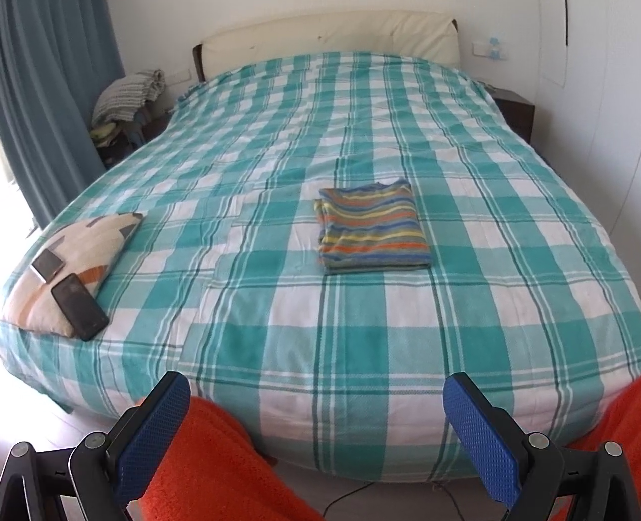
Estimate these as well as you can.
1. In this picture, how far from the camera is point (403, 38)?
144.5 cm
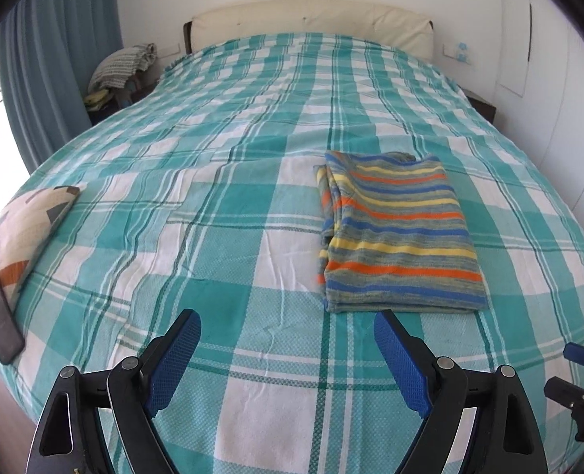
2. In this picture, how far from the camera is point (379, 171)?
36.3 cm
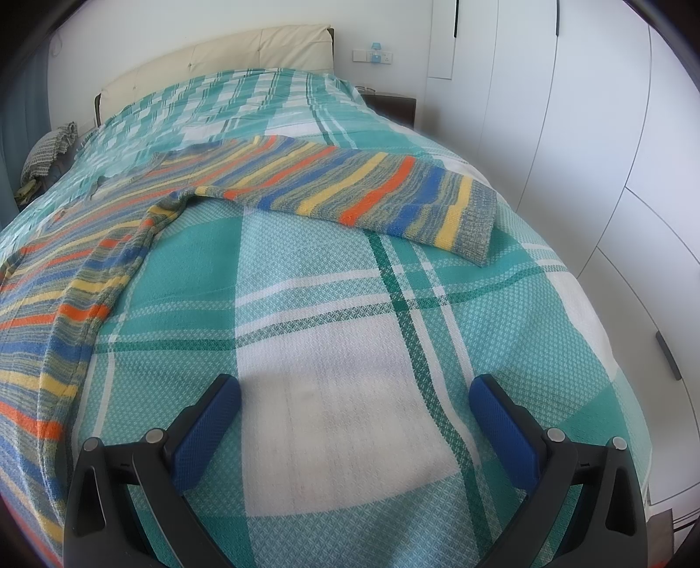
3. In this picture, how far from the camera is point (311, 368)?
10.1 cm
